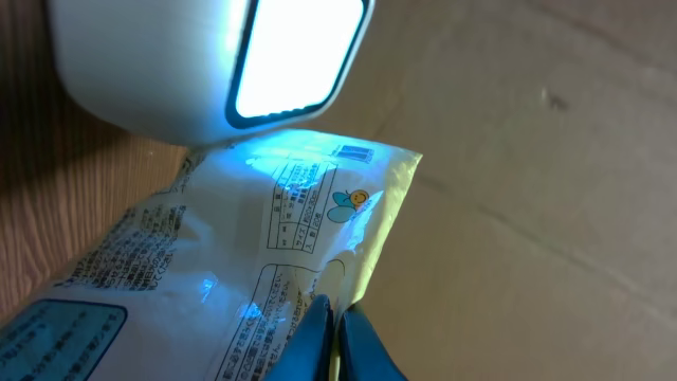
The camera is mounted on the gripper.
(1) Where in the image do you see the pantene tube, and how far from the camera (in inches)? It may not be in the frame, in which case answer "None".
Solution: None
(2) the depth at point x=107, y=92 in inches? Digits only.
Solution: 5
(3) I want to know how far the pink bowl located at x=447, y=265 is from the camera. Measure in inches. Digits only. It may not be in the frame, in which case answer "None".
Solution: None
(4) Point x=117, y=283 — depth in inches? Digits only.
Solution: 4
(5) Can the camera see the scanner right now?
Solution: Yes
